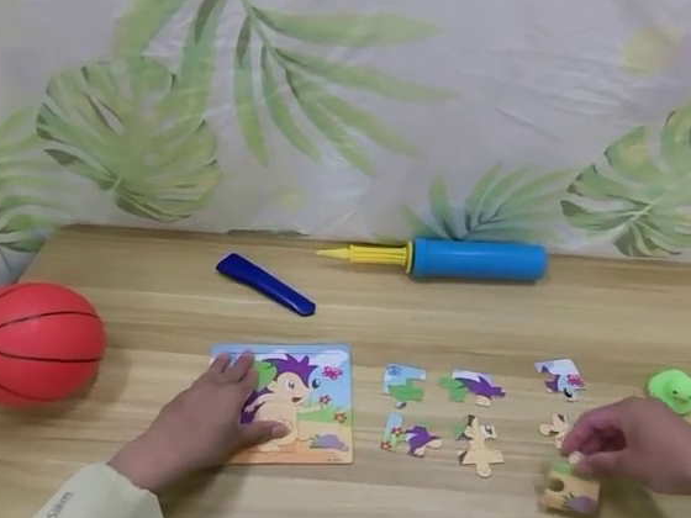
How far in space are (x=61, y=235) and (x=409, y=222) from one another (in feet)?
1.462

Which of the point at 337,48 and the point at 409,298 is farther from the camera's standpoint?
the point at 409,298

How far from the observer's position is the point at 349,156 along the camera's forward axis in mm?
698

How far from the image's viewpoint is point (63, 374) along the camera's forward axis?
53.8 cm

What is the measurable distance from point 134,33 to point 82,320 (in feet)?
0.980

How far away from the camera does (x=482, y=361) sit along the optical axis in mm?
645

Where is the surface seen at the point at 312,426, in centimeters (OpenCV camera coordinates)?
(-3.2, 18.1, 57.3)

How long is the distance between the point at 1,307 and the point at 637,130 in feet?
2.136

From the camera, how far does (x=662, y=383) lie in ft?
1.982

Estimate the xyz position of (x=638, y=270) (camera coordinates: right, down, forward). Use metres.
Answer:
(0.368, 0.016, 0.750)

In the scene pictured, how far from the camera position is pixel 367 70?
23.93 inches

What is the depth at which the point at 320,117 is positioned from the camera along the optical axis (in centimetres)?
65.9

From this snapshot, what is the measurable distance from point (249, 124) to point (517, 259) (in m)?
0.355

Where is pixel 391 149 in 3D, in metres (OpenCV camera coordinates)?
(0.052, -0.137, 0.678)

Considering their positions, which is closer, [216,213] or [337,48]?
[337,48]

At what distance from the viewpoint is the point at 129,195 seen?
0.721 meters

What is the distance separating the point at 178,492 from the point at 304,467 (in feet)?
0.377

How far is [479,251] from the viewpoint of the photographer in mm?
717

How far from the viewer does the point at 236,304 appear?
0.690 meters

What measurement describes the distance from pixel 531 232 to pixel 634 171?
5.42 inches
